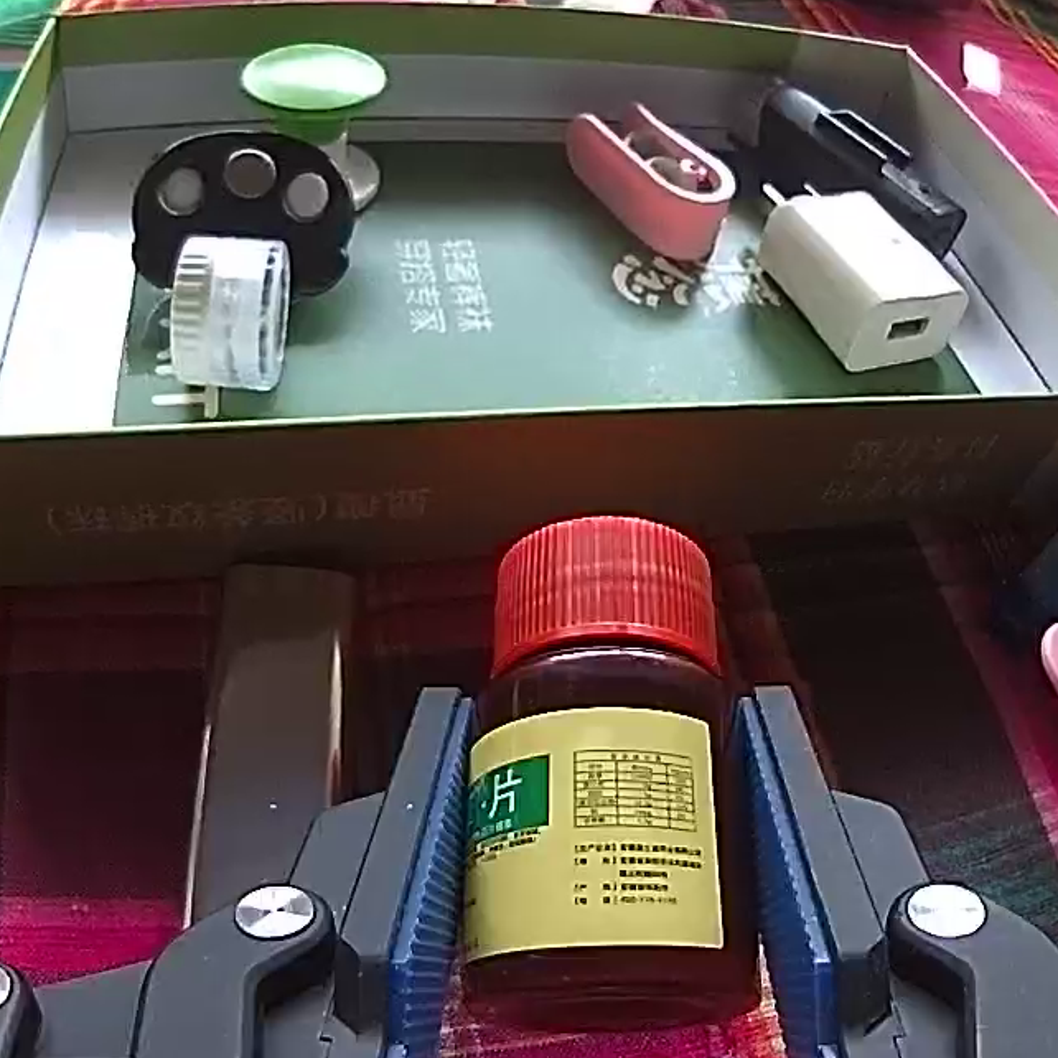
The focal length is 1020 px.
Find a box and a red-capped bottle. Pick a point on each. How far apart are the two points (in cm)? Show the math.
Box: at (503, 366), depth ≈ 20.4 cm
Red-capped bottle: at (603, 864), depth ≈ 9.3 cm
Difference across the image ≈ 6.1 cm
Depth difference = 20.4 - 9.3 = 11.1 cm
Straight-line distance = √(difference across the image² + depth difference²) = √(6.1² + 11.1²) = 12.7 cm
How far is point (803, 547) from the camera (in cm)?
18.8
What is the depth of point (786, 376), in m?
0.220
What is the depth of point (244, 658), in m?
0.142
